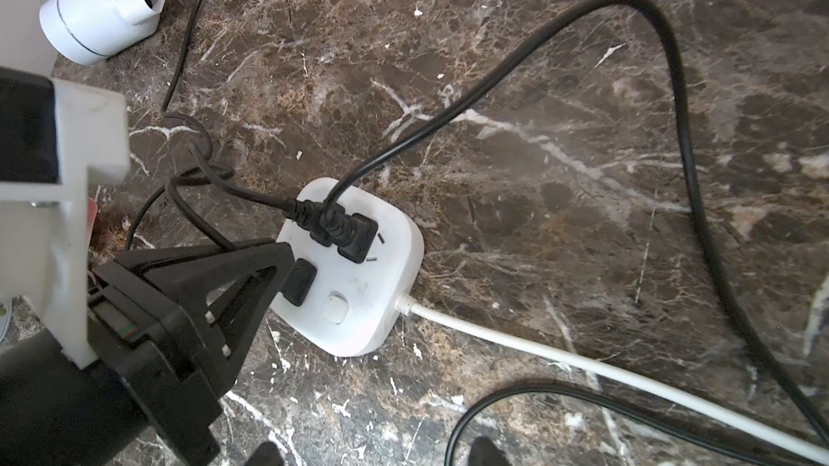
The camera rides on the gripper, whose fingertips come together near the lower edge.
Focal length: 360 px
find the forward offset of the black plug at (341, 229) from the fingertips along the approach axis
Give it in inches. Roughly 5.2 in.
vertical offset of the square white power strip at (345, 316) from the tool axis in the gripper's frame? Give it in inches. Down 1.6 in.
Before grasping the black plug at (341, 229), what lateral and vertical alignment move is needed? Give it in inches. Left 0.8 in, then up 0.3 in.
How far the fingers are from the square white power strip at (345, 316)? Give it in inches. Roughly 5.1 in.
